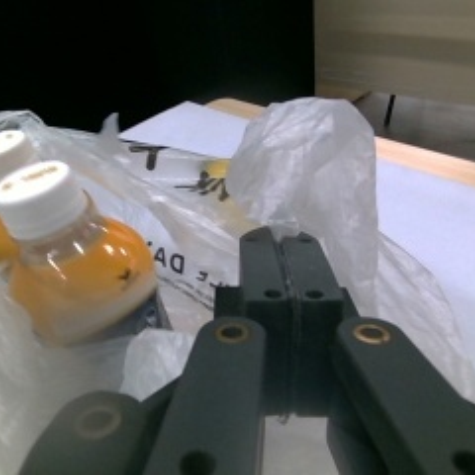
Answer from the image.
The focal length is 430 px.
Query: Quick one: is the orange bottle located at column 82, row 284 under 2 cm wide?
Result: No.
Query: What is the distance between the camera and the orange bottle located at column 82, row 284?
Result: Approx. 16.0 cm.
